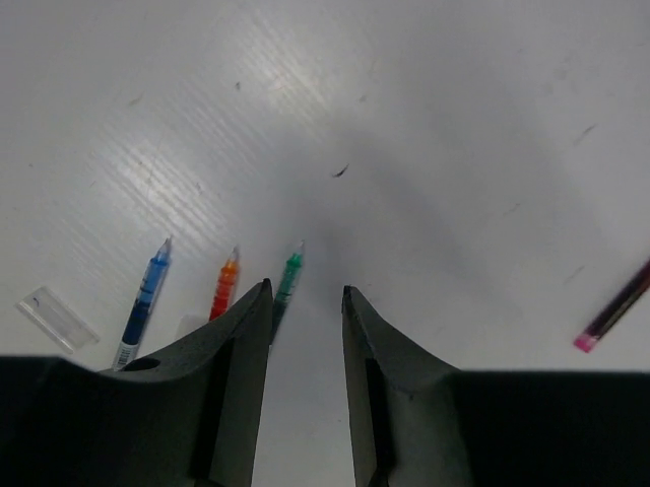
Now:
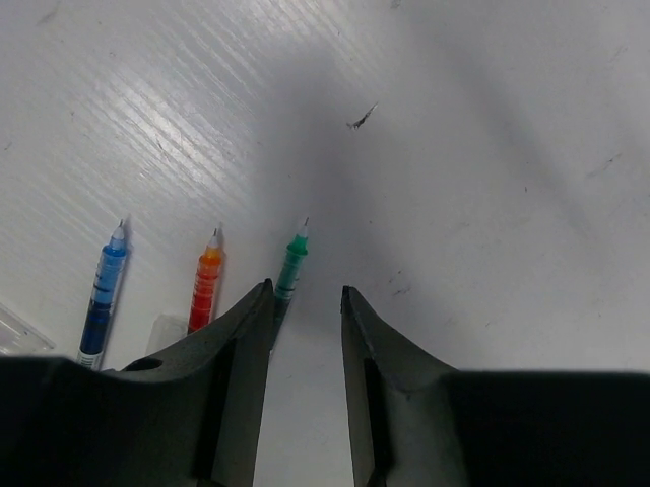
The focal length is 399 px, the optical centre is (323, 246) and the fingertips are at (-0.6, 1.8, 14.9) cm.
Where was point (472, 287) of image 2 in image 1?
[426, 297]
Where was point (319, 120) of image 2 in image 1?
[310, 172]
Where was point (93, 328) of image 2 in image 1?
[135, 322]
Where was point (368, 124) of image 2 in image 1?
[345, 175]
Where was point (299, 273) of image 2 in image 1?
[295, 281]
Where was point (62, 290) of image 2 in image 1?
[112, 293]
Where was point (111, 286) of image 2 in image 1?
[153, 289]
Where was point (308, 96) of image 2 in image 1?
[304, 156]
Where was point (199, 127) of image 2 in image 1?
[227, 175]
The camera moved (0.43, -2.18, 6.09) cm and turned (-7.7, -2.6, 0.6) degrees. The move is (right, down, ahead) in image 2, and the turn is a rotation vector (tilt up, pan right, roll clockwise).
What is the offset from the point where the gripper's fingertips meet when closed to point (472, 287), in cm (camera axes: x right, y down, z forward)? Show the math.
In image 1: (426, 297)
Lens distortion: small
Corrected for the turn = (426, 297) rotated by (7.7, 2.6, -0.6) degrees = (445, 242)
Parallax in y = 242 - 287 = -45 px
Pixels from centre = 242 - 246 = -4 px
Depth = (focal length × move down - pixels from centre × move ahead) / parallax = (399 × (-2.18) - (-4) × 6.09) / (-45) = (-869.82 - (-24.36)) / (-45) = -845.46 / (-45) = 18.8 cm
Right of the camera = (x - centre x) × depth / focal length = (472 - 323) × 18.8 / 399 = 7.0 cm
Down from the camera = (y - centre y) × depth / focal length = (287 - 246) × 18.8 / 399 = 1.9 cm
From the fingertips = (right, down, depth) - fingertips = (7.0, 1.9, 18.8) - (-0.6, 1.8, 14.9) = (7.6, 0.1, 3.9) cm
Would closing now pinch that exact spot? no
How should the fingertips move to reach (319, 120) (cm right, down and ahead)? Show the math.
In image 1: (310, 172)
Lens distortion: small
Corrected for the turn = (310, 172) rotated by (7.7, 2.6, -0.6) degrees = (327, 115)
Parallax in x = 327 - 319 = 8 px, too small to triangulate
Estimated depth ≈ 15.1 cm
Right of the camera = (x - centre x) × depth / focal length = (319 - 323) × 15.1 / 399 = -0.2 cm
Down from the camera = (y - centre y) × depth / focal length = (120 - 246) × 15.1 / 399 = -4.8 cm
From the fingertips = (right, down, depth) - fingertips = (-0.2, -4.8, 15.1) - (-0.6, 1.8, 14.9) = (0.4, -6.6, 0.2) cm
Would closing now pinch that exact spot? no
